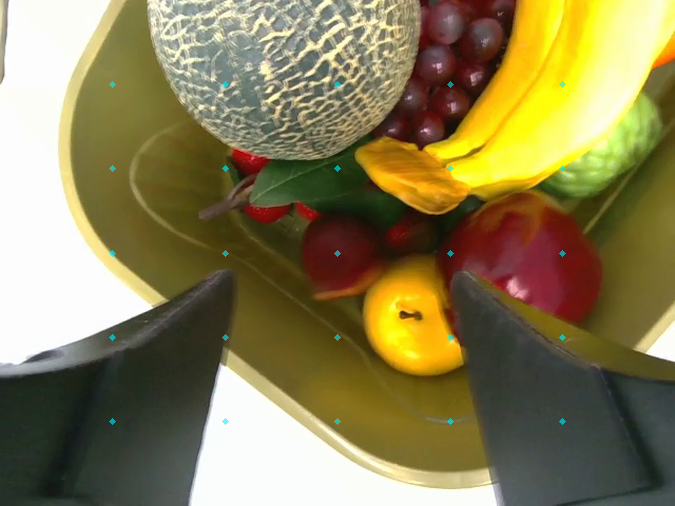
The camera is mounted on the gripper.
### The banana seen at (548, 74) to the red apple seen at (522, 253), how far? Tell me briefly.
About 0.082m apart.

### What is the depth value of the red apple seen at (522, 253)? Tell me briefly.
0.173m.

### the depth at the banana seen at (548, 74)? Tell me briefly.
Depth: 0.176m.

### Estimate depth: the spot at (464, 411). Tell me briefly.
I'd estimate 0.200m.

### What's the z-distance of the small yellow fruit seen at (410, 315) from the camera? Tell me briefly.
Close to 0.239m.

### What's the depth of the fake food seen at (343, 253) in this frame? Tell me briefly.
Roughly 0.240m from the viewpoint.

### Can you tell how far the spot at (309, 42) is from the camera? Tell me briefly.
Roughly 0.145m.

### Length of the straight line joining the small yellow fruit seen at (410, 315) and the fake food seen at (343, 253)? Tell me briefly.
It comes to 0.056m.

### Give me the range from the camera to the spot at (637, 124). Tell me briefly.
Approximately 0.202m.

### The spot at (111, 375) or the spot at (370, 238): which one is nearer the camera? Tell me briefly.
It looks like the spot at (111, 375) is nearer.

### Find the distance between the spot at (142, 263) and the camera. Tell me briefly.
Approximately 0.197m.

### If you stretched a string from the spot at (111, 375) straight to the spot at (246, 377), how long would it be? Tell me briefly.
About 0.114m, straight-line.

